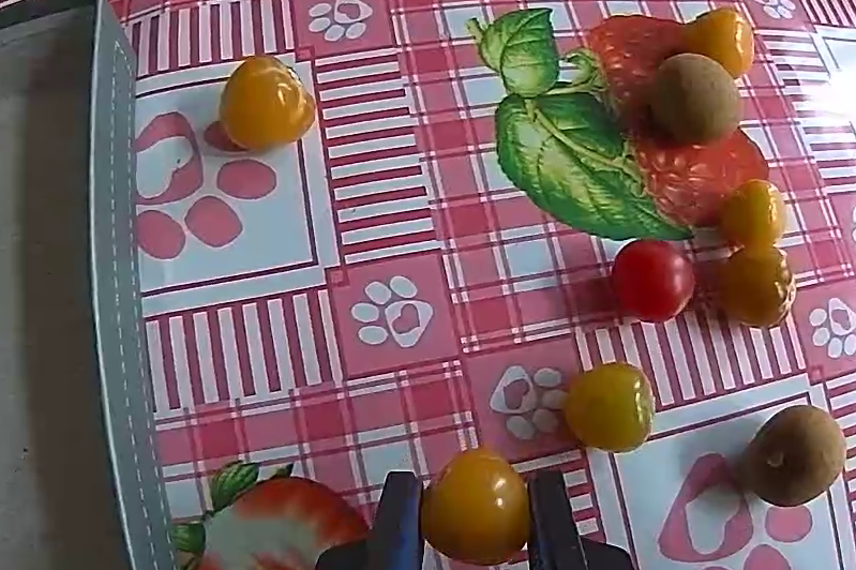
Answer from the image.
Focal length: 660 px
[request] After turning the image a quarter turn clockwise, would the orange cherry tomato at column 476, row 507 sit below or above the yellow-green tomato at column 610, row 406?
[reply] Above.
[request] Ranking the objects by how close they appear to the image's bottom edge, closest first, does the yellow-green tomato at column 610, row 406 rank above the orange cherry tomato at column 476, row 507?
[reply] No.
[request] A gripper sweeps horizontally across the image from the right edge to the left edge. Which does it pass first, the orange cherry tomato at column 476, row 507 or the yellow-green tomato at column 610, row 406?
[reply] The yellow-green tomato.
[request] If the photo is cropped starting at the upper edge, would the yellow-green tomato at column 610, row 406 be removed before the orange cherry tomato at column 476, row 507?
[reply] Yes.
